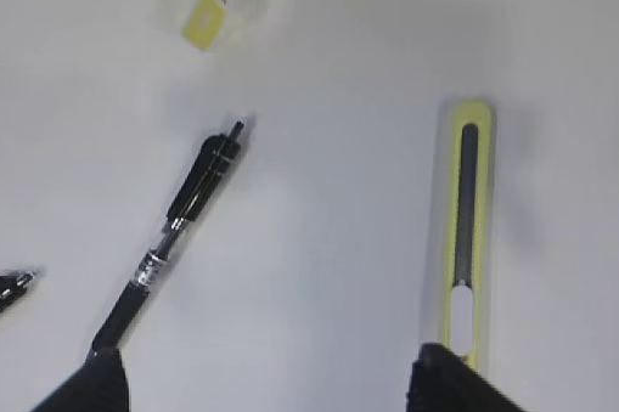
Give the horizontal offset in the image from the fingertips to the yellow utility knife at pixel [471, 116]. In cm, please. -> 8.8 right
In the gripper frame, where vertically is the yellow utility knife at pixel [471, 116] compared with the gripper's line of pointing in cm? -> 1.7 up
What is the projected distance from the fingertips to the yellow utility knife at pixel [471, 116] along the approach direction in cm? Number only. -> 14.2
